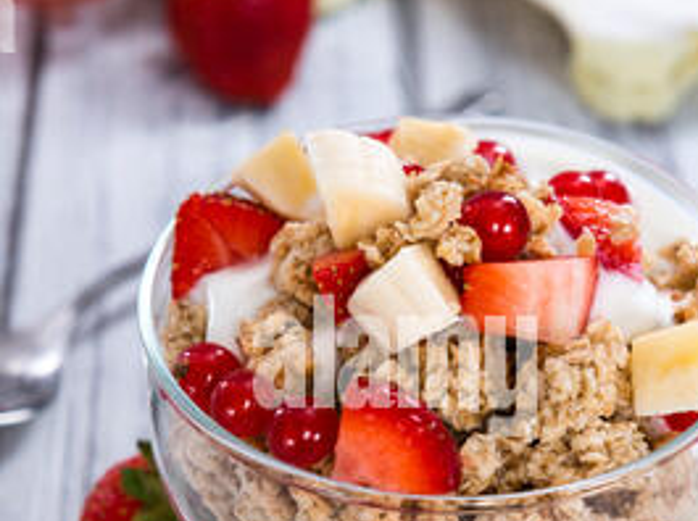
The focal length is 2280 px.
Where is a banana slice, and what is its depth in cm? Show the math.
Pixel: (356, 182)
Edge pixels: (333, 132), (375, 227)
Span in pixels = sqrt((375 - 333)**2 + (227 - 132)**2) = 104 px
True span ~ 1.7 cm
Depth = focal length * true span / span in pixels = 2280 * 1.7 / 104 = 37.3 cm
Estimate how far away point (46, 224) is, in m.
0.538
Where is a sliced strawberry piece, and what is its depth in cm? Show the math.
Pixel: (533, 296)
Edge pixels: (462, 298), (593, 293)
Span in pixels = sqrt((593 - 462)**2 + (298 - 293)**2) = 131 px
True span ~ 2.1 cm
Depth = focal length * true span / span in pixels = 2280 * 2.1 / 131 = 36.5 cm
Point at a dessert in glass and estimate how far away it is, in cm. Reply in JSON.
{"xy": [451, 409], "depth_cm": 36.3}
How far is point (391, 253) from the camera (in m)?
0.374
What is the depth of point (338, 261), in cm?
37.4
